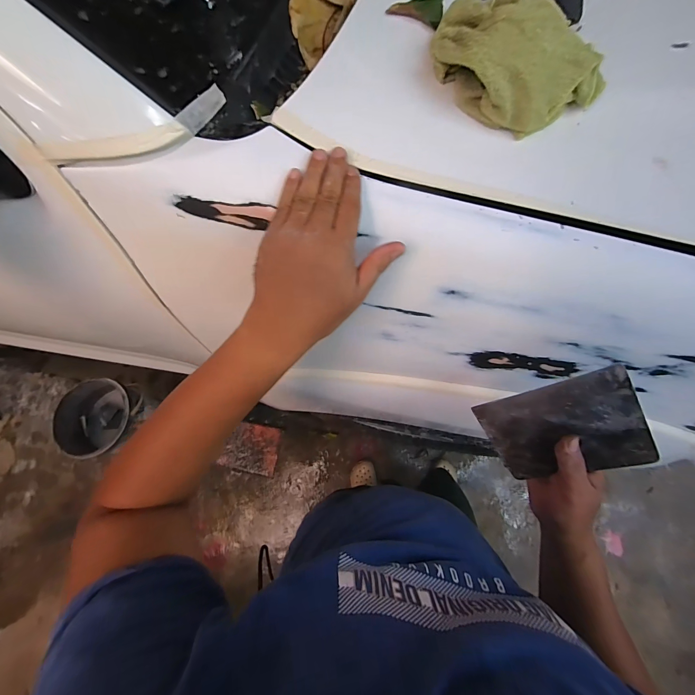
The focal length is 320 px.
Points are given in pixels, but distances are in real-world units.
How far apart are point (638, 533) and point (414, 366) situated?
157.3cm

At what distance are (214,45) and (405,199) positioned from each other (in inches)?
9.51

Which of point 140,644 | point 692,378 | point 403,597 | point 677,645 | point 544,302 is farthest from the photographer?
point 677,645

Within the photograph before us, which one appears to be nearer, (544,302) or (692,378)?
(544,302)

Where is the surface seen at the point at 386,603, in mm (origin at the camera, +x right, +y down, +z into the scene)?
(33, 213, 264)

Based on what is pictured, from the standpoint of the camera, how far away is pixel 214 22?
1.020 feet

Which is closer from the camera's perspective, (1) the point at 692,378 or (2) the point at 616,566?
(1) the point at 692,378

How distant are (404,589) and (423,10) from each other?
1.827 feet

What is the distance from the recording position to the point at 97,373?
1.690m

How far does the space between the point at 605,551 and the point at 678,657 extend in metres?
0.353

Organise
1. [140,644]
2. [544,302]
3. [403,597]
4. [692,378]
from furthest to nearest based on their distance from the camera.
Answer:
[692,378] > [544,302] > [403,597] > [140,644]

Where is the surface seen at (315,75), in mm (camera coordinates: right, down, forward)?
(-30, -255, 297)

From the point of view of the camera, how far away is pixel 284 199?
0.276m

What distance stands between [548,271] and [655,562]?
1693mm

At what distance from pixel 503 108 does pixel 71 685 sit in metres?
0.514

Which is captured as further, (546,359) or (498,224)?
(546,359)

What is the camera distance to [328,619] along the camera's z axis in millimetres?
220

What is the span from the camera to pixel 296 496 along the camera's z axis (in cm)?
144.2

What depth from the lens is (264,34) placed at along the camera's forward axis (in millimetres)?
332

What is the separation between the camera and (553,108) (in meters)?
0.296

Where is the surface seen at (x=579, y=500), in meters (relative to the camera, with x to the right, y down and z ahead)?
(0.224, 0.148, 0.307)

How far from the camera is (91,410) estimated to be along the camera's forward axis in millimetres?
1022

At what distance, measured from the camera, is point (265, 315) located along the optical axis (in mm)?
255
